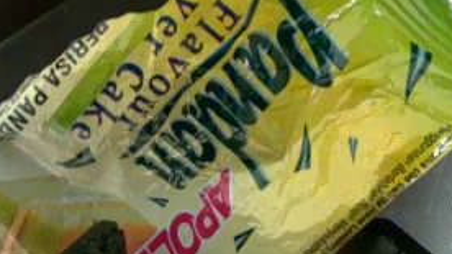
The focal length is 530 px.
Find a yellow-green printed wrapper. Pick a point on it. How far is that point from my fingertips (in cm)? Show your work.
Where the fingertips would meet: at (232, 248), depth ≈ 9.5 cm
Yellow-green printed wrapper: at (254, 107), depth ≈ 8.2 cm
Forward = object depth - fingertip depth = 8.2 - 9.5 = -1.3 cm
Right of the fingertips ≈ 0.4 cm
Down from the fingertips ≈ -2.6 cm
Straight-line distance = √(forward² + right² + down²) = √((-1.3)² + 0.4² + (-2.6)²) = 2.9 cm
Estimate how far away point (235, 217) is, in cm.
8.4
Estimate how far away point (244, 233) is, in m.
0.08
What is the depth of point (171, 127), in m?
0.09
